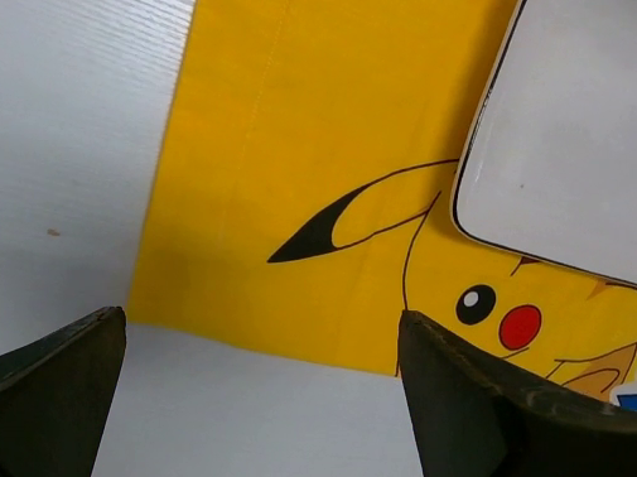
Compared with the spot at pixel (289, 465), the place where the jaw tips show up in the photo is higher.
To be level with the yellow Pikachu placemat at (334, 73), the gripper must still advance 168 millimeters.
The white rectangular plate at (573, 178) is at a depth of 311 millimeters.
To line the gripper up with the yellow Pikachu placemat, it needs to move 35 millimeters to the right.
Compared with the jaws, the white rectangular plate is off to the right.
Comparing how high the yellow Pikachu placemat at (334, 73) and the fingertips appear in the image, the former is higher.
